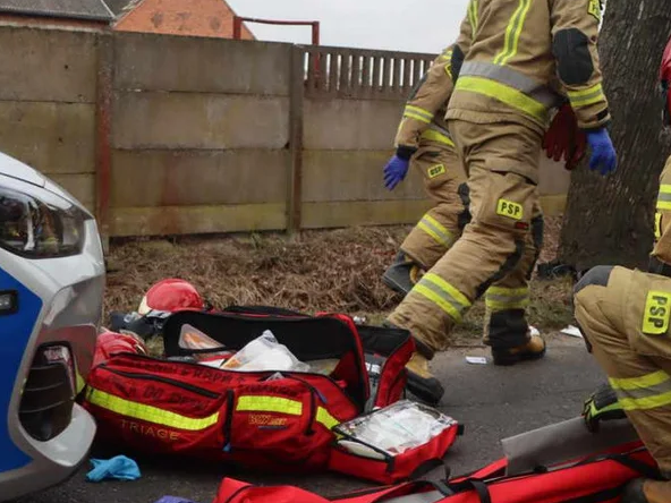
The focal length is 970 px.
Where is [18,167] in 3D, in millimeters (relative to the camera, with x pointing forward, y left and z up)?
(2573, 807, 219)

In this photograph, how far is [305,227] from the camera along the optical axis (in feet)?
25.7

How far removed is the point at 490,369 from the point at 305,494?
2.12 meters

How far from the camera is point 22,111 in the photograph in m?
6.51

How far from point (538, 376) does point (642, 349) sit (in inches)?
72.4

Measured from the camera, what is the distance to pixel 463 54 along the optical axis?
448cm

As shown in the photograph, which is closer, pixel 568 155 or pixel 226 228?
pixel 568 155

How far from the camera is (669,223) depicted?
256cm

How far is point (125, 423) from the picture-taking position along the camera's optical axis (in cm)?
323

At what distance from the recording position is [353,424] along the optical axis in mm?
3232

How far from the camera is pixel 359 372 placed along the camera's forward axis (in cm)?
340

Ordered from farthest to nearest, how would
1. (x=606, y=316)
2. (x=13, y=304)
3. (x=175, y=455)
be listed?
(x=175, y=455) > (x=606, y=316) > (x=13, y=304)

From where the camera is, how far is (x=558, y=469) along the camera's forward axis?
2.84 m

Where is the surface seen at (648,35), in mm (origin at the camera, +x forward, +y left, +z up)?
(5784, -1938, 1338)

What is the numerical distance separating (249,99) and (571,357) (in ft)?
12.0

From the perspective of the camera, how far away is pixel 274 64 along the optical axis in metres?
7.53

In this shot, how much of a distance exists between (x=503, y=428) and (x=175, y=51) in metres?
4.38

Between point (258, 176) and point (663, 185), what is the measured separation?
517 cm

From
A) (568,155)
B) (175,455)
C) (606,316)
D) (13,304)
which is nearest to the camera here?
(13,304)

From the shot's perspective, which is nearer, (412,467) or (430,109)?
(412,467)

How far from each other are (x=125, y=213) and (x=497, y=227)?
12.0 ft

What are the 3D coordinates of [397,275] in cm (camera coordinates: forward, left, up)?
(468, -30, -12)

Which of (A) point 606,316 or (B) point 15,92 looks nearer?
(A) point 606,316
